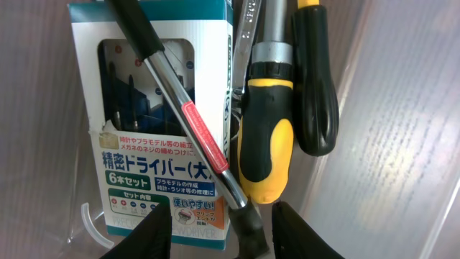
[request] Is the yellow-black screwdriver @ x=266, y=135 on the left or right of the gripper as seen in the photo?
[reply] right
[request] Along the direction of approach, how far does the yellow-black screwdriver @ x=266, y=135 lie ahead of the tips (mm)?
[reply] 24
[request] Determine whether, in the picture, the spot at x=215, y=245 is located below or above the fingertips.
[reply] below
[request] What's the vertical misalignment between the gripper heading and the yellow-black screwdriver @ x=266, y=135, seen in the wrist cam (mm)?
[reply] up by 23
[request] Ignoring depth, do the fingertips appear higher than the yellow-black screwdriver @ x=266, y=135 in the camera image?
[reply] no
